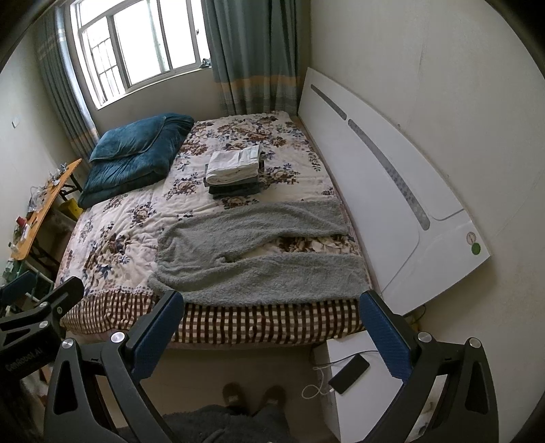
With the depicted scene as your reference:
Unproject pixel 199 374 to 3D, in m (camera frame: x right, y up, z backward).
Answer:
(-0.515, -0.934, -1.105)

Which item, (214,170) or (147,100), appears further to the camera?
(147,100)

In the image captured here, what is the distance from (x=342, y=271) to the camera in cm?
77.4

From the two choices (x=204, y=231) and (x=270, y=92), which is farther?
(x=270, y=92)

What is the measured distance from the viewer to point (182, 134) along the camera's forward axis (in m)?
1.408

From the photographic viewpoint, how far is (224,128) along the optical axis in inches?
59.46

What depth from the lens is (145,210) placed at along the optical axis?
984mm

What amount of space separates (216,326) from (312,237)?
516 millimetres

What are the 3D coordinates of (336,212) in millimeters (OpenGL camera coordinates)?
(277, 107, -919)

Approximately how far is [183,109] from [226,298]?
1789 mm

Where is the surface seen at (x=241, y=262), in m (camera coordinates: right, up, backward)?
(-0.128, -0.098, -0.768)

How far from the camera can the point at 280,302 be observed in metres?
0.711

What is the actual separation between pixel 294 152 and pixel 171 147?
84.7 centimetres

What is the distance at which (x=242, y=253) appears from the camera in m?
0.809

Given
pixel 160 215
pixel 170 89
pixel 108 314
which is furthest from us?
pixel 170 89

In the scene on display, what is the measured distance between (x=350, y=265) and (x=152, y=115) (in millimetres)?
2102

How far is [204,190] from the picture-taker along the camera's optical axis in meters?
1.049

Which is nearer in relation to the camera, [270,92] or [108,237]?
[108,237]

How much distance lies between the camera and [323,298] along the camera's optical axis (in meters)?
0.715

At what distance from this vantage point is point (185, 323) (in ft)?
2.193

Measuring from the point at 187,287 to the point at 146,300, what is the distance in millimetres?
197

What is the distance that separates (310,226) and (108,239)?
1.067m

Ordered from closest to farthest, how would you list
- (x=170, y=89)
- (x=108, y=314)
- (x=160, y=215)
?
(x=108, y=314), (x=160, y=215), (x=170, y=89)
